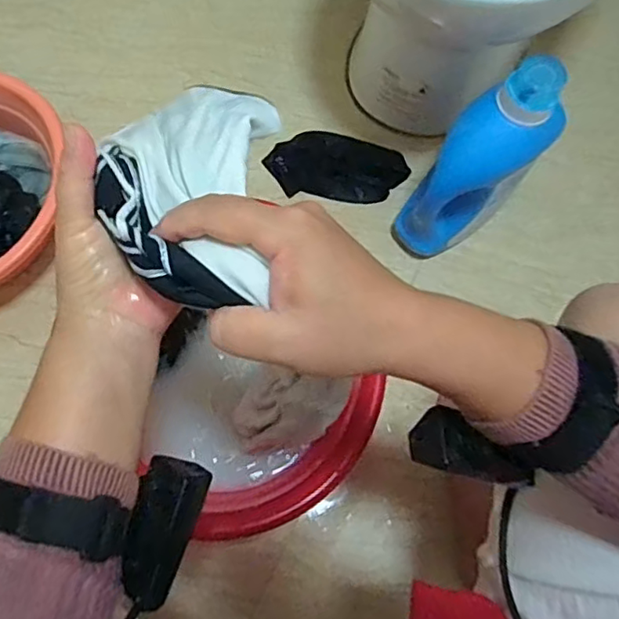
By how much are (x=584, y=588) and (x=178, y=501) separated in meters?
0.253

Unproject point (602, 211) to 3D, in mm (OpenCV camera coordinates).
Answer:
(431, -156, 905)

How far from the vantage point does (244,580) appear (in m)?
0.741

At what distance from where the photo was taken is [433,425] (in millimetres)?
361

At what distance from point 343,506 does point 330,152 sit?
1.545ft

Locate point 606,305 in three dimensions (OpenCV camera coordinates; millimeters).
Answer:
(203, -9, 435)

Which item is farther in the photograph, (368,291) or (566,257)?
(566,257)

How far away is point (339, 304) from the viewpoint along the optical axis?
282 mm

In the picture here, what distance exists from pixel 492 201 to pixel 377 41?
0.930 feet

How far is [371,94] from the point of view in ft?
2.857

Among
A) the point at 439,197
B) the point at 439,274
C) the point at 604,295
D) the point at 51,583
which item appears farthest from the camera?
the point at 439,274

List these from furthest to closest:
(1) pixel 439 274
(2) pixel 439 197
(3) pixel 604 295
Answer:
(1) pixel 439 274
(2) pixel 439 197
(3) pixel 604 295

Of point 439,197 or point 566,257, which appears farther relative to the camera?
point 566,257

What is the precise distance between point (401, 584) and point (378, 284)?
1.811ft

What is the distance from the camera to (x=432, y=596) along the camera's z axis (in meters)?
0.441

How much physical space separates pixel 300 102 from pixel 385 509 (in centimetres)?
58.9

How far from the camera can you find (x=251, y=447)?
0.751 m

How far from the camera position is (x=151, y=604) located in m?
0.333

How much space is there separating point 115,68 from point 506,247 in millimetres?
666

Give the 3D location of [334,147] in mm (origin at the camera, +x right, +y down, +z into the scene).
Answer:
(35, -247, 860)

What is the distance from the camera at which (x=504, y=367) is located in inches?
11.43

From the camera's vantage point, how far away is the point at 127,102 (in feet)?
2.919

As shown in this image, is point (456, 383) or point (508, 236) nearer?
point (456, 383)
